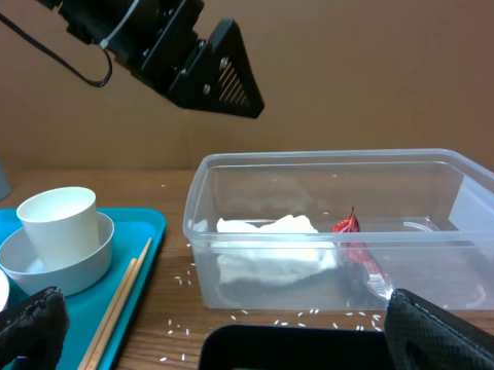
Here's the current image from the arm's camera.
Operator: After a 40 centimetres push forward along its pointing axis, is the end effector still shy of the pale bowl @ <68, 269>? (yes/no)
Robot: no
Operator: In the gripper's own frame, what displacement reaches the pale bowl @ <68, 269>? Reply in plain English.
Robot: The TCP reaches the pale bowl @ <68, 269> after a tool-frame translation of 15.5 centimetres left, 14.2 centimetres down and 19.0 centimetres forward.
